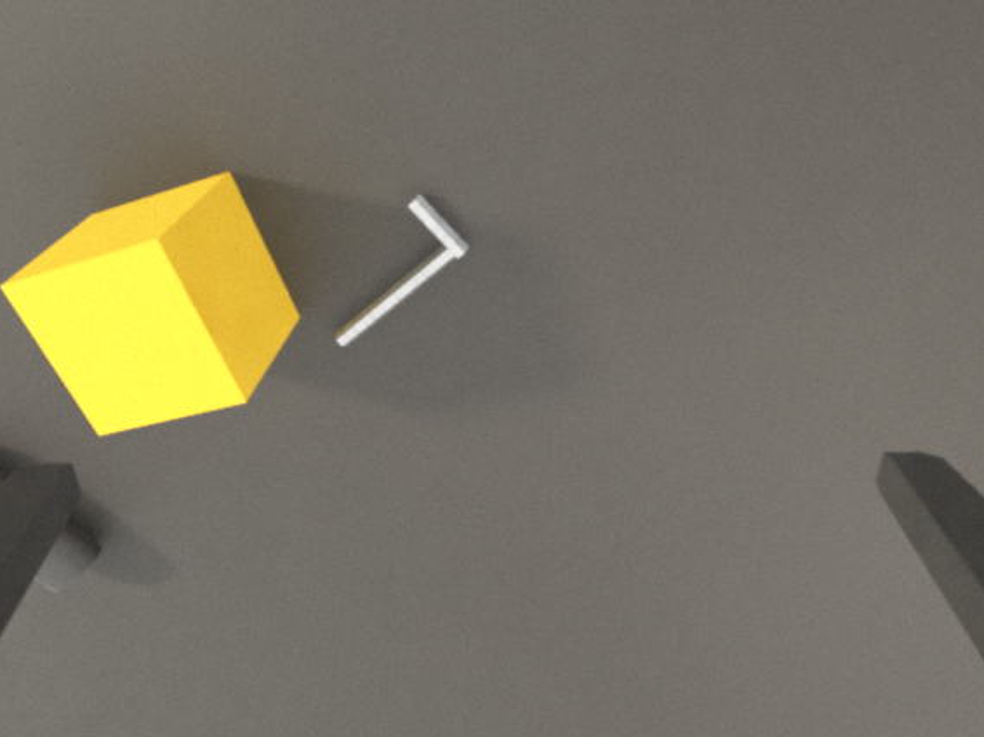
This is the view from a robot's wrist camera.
Q: Is the gripper lined up with the block at (x=159, y=306) to within 30 millimeters? True or false?
A: False.
Q: Is the gripper lined up with the hex key at (x=414, y=277) to within 12 millimeters? True or false?
A: False.
Q: Is the gripper lined up with the spot at (x=715, y=378) to within 50 millimeters? True or false?
A: False.
Q: Is the gripper lined up with the spot at (x=265, y=390) to within 30 millimeters? True or false?
A: False.
Q: Is the gripper lined up with the spot at (x=970, y=346) to within 50 millimeters? True or false?
A: False.
Q: if the hand moves 32 millimeters straight ahead, does it still fall short of the block at (x=159, y=306)
True or false?
A: True.
Q: How far ahead of the fingertips is the hex key at (x=414, y=277), measured along the gripper's pointing direction? Answer in millimeters.
A: 97
